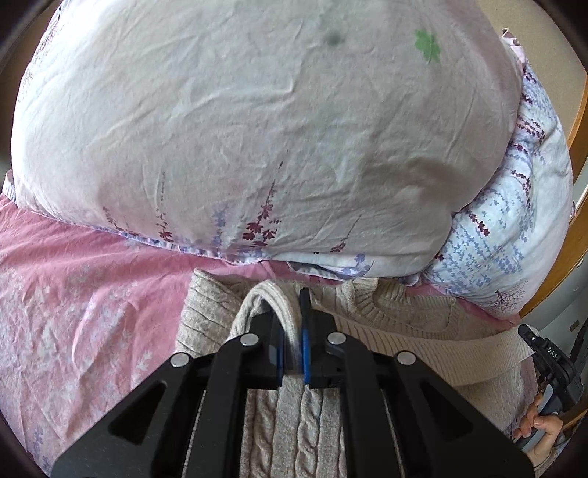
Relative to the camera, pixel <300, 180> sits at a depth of 4 inches.
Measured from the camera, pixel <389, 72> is 3 inches away.
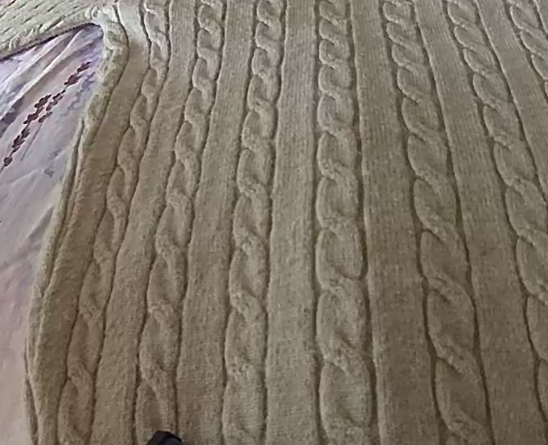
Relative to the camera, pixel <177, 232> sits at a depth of 6 inches.
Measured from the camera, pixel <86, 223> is 6 inches away.
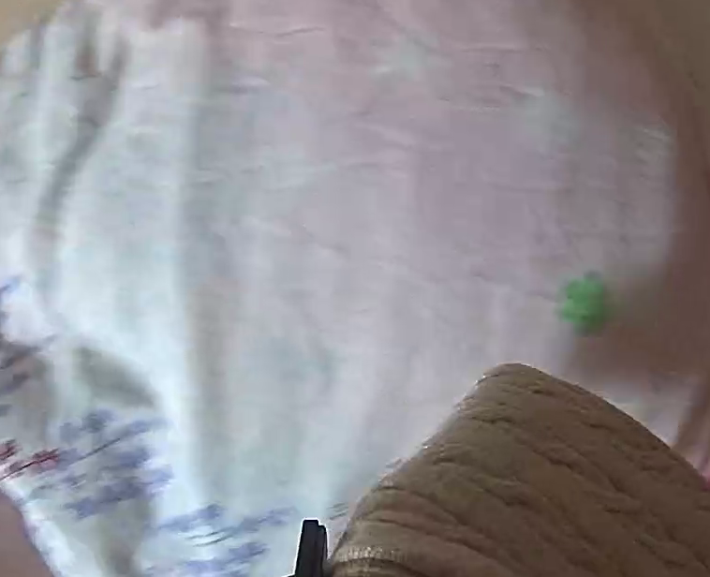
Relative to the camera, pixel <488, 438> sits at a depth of 5 inches.
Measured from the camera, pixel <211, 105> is 8 inches away.
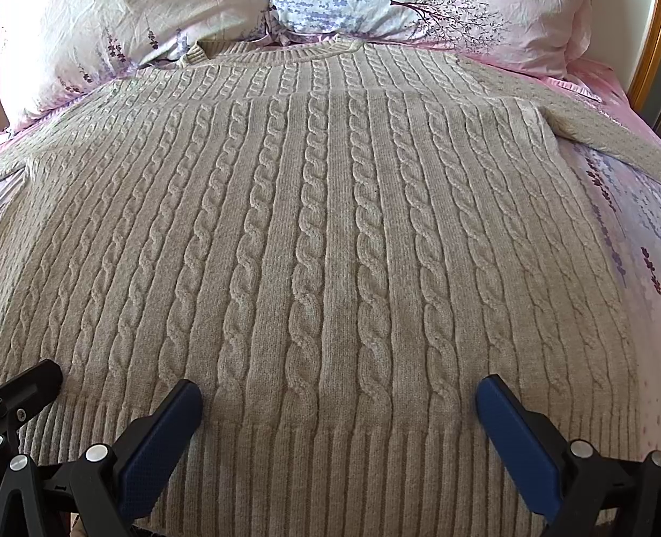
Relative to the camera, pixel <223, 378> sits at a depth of 4 inches.
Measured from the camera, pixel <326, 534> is 3 inches away.
